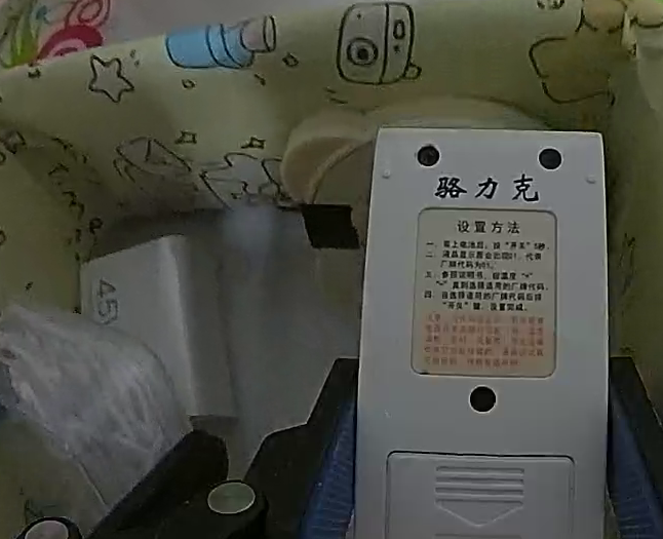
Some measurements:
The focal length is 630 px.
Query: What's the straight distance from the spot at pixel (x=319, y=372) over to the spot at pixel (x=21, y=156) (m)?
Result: 0.116
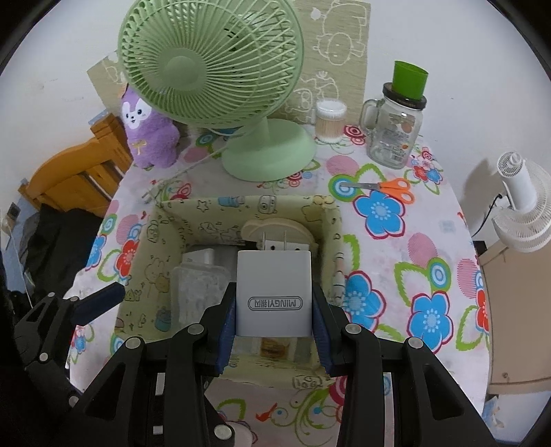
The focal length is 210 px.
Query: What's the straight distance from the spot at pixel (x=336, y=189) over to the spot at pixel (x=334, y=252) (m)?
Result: 0.178
